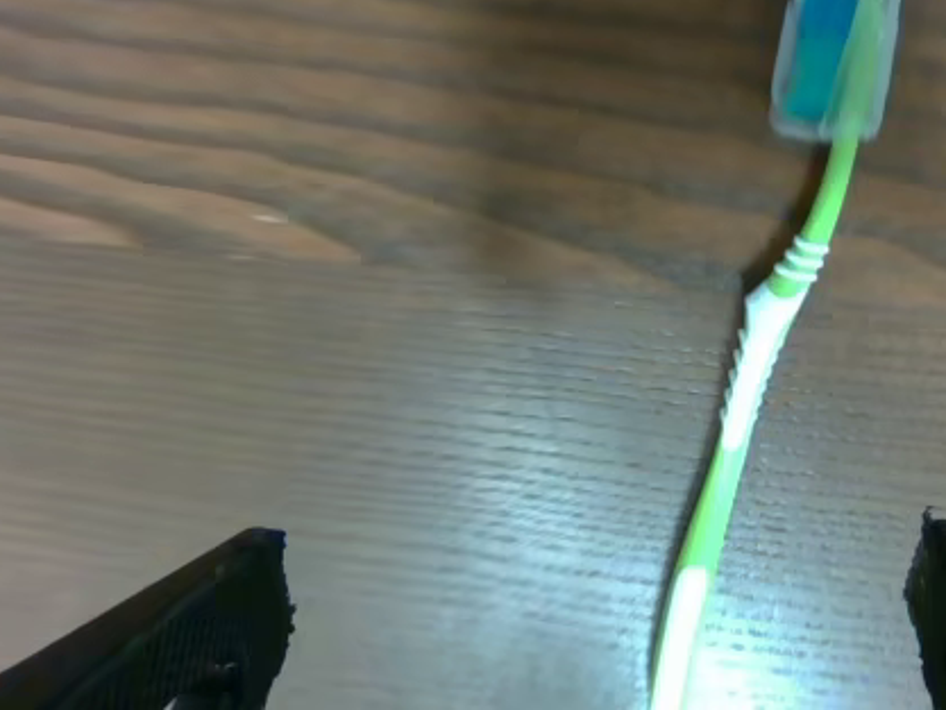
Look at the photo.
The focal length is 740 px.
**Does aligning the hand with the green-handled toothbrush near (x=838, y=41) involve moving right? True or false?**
True

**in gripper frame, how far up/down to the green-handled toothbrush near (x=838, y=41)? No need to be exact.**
The gripper should go 0.05 m up.

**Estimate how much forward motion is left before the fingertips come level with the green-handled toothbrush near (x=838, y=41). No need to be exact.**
Still 0.09 m.

